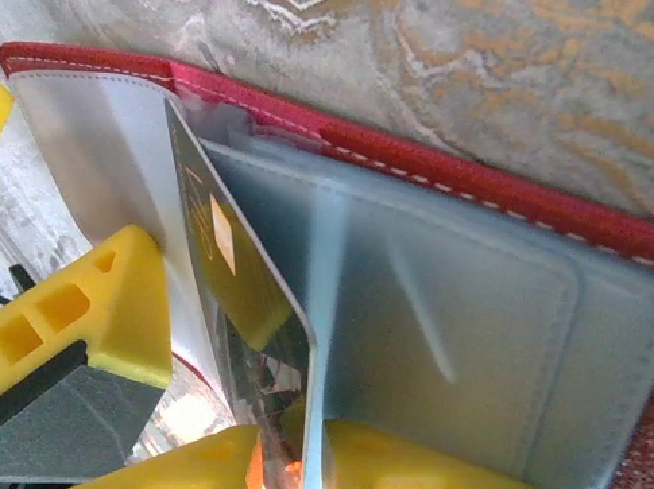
To carry something from the gold chip at pixel x=221, y=228 over to the grey-blue pocket at pixel x=459, y=315, which direction in the camera image does the arm travel, right or left? Answer: Right.
If the two objects switched spots, which would shift left in the camera's view, the gold chip at pixel x=221, y=228 or the grey-blue pocket at pixel x=459, y=315? Answer: The grey-blue pocket.
Is it false that the holder at pixel x=433, y=173 sits left of the photo's centre? Answer: Yes.
